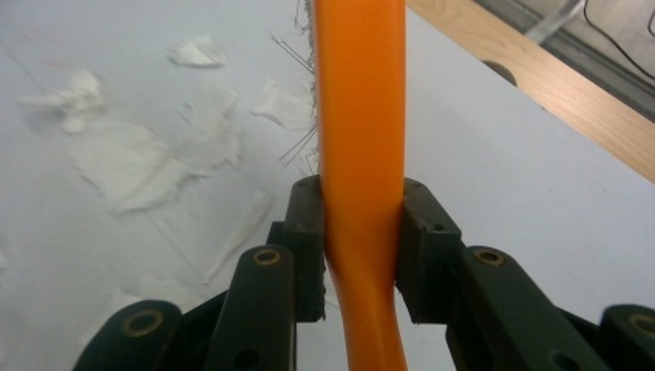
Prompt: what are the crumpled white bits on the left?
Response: torn pieces of tissue or paper

Prompt: Of the spot at pixel column 294, row 99 and the spot at pixel column 524, row 22, which lies nearer to the camera?
Response: the spot at pixel column 294, row 99

Prompt: How far from the spot at pixel column 600, row 74 is the orange handle @ column 363, row 139? Give it in cm.
Response: 163.7 cm

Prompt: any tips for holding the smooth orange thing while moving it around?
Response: grip it firmly so it doesn't twist or slip

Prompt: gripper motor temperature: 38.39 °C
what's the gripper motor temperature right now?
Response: the gripper motor is at 38.39 °C.

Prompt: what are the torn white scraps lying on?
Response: they're lying on a pale, flat tabletop.

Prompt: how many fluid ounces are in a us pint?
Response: 16 us fluid ounces

Prompt: So how far away from us is the orange handle @ column 363, row 139 in this picture? Give it in cm.
Response: 8.3 cm

